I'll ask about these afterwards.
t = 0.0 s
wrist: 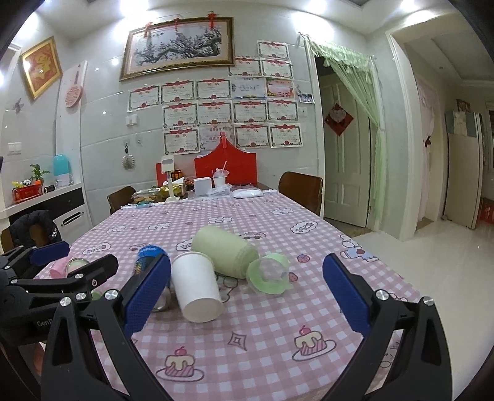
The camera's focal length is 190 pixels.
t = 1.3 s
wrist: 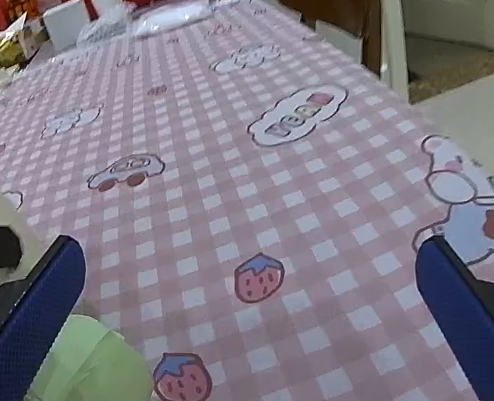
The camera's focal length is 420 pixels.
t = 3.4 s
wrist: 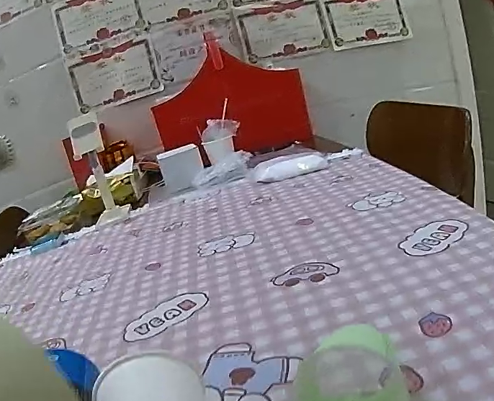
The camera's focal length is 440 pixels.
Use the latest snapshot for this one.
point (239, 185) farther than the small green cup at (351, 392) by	25.3 in.
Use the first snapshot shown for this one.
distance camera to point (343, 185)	87.3 in.
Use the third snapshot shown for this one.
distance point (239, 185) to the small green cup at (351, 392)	26.2 in.
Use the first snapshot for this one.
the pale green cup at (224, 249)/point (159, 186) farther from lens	Point (159, 186).
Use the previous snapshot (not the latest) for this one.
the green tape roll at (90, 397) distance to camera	5.0 in.
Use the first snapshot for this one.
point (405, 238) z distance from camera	62.8 in.
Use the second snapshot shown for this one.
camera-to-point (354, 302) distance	7.5 in.
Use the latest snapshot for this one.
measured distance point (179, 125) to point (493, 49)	70.1 in.
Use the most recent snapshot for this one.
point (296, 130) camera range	48.4 in.
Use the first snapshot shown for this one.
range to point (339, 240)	16.3 in.
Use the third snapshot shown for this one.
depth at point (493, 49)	79.2 in.
